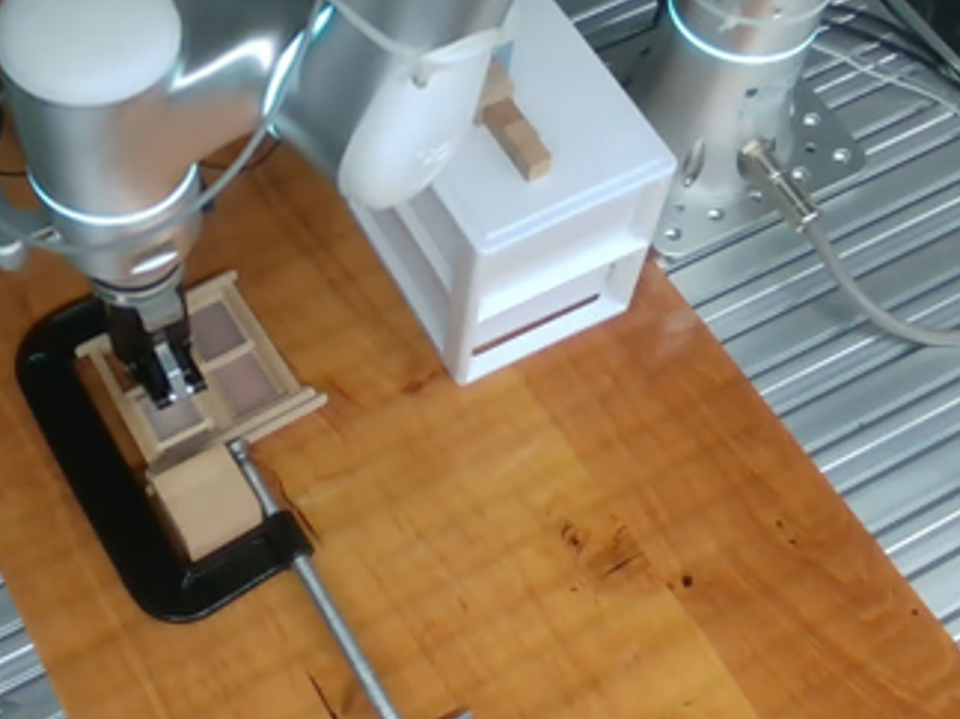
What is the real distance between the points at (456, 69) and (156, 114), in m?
0.161
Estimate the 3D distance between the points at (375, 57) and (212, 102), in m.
0.098
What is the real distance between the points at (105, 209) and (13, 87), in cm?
9.8
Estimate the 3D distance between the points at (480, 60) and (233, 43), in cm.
13.2
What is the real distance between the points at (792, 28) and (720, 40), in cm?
5.4
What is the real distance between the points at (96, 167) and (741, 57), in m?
0.565
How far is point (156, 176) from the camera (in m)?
0.777
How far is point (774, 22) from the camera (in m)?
1.045
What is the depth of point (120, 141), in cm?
73.3
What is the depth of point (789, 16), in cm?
104.2
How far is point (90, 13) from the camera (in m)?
0.667
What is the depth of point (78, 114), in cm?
70.8
